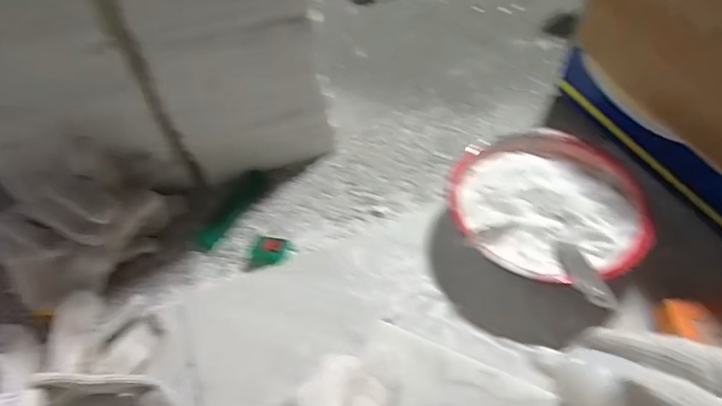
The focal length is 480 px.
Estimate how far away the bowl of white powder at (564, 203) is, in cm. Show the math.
Opposite edges: (448, 205), (647, 205)
Actual size ~ 18.4 cm
Apparent size = 647 - 448 = 199 px
Distance = focal length * actual size / apparent size = 480 * 18.4 / 199 = 44.4 cm
